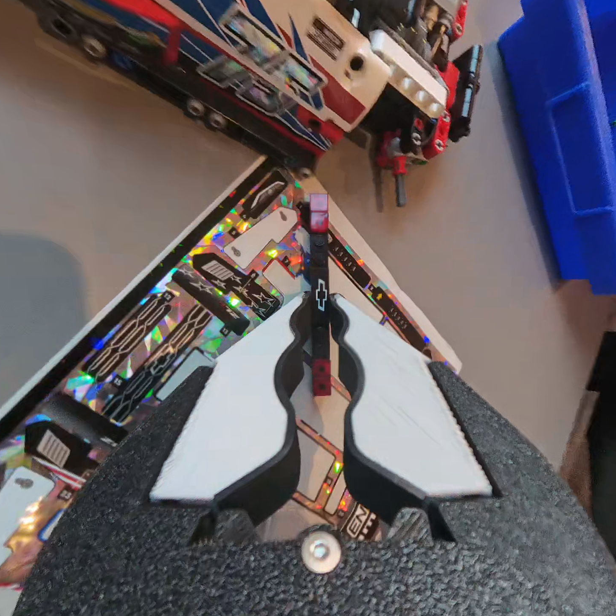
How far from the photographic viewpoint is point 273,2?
10.9cm

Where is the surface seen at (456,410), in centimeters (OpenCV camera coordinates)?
(3.6, 2.5, 7.8)

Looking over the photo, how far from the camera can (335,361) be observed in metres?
0.158

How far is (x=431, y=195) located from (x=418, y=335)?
0.274ft

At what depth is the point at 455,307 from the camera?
21.0cm

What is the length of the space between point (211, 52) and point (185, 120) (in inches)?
1.00

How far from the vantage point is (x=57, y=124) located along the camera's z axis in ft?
0.387

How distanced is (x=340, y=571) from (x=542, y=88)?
28.9 cm

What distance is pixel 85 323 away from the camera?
0.116 meters

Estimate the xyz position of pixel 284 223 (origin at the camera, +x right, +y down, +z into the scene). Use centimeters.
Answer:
(-0.9, -3.6, 15.5)

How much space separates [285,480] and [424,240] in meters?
0.167

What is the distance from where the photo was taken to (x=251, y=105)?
13.8cm

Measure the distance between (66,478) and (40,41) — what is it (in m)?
0.137

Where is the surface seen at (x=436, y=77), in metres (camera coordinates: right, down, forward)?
(0.058, -0.100, 0.156)

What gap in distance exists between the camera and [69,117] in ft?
0.393

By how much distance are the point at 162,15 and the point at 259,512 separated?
14.0cm

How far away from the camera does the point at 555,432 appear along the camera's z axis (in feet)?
0.868

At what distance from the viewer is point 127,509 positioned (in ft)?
0.196
